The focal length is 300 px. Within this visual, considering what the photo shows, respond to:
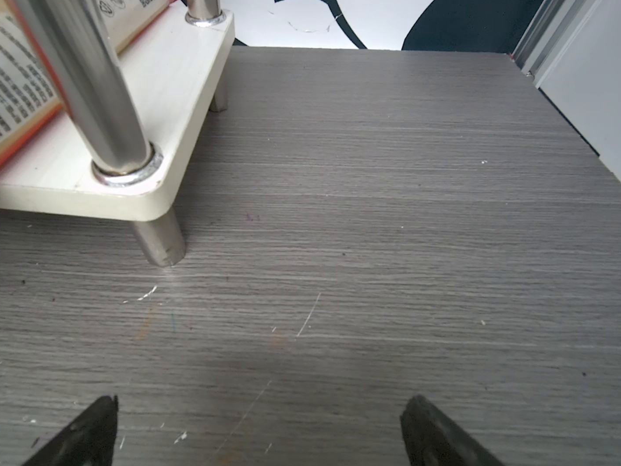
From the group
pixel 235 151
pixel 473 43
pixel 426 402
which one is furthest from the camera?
pixel 473 43

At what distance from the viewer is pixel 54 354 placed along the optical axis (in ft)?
0.424

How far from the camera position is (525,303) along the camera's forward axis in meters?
0.188

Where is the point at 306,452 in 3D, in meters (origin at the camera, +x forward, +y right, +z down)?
(0.126, -0.002, 0.089)

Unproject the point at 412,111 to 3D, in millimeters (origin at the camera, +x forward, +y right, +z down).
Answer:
(302, 93, -108)

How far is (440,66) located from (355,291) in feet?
0.988

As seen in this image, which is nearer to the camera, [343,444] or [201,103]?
[343,444]

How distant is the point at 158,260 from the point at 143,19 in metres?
0.161

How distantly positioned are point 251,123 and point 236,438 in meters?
0.226

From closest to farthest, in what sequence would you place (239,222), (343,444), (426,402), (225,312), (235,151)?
(426,402), (343,444), (225,312), (239,222), (235,151)

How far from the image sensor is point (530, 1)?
0.396 meters

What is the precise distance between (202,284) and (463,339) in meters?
0.144

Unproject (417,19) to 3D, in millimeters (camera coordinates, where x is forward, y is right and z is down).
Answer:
(391, 125, -243)

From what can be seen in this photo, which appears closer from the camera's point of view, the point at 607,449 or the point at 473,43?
the point at 607,449

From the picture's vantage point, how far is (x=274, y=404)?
135 mm

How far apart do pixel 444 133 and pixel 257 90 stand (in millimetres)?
179

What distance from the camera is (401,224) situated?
213 millimetres

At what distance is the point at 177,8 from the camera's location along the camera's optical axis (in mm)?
230

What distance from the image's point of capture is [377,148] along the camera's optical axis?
10.28 inches

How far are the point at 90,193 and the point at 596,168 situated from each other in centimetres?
35.5

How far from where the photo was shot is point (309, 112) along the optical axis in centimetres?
28.2

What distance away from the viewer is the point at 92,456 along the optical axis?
68 mm

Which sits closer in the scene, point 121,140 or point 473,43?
point 121,140
